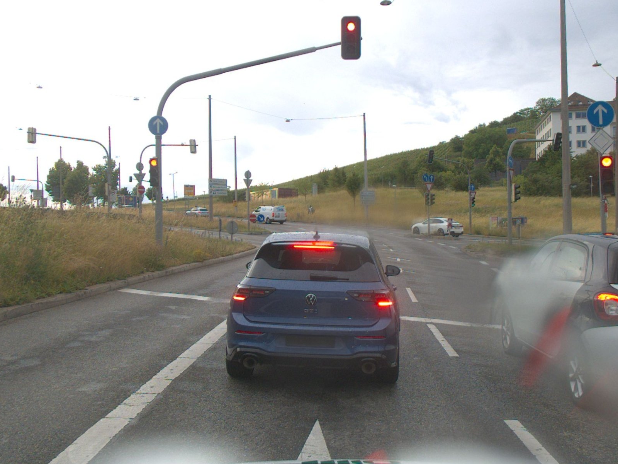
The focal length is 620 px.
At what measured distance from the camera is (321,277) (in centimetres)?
578

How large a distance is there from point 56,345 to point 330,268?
12.9 feet

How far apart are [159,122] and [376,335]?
14825 millimetres

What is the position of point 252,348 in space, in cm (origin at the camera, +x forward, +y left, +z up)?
(574, 52, -102)

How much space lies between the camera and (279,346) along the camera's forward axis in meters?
5.71

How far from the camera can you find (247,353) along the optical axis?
18.8 feet

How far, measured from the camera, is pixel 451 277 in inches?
755

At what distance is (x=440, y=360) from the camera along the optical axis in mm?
7314

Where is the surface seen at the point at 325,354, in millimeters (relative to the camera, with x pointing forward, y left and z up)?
(5687, -148, -1061)

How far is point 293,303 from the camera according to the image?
5771 mm

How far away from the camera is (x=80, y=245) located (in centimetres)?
1395

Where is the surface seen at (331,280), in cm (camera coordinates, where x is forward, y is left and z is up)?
(583, -21, -43)

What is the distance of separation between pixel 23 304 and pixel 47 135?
3471 cm

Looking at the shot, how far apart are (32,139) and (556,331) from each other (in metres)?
41.3

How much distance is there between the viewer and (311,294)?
5.79 meters

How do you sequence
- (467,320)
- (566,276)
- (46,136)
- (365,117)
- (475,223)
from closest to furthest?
(566,276) < (467,320) < (46,136) < (475,223) < (365,117)

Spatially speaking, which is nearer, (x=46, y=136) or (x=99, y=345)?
(x=99, y=345)

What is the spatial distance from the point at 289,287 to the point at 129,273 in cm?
1004

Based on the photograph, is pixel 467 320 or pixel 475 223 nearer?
pixel 467 320

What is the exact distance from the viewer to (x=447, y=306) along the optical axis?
12739 mm

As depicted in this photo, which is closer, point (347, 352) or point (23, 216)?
point (347, 352)

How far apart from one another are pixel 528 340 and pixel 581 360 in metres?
1.85

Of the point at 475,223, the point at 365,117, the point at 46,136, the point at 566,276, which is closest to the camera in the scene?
the point at 566,276
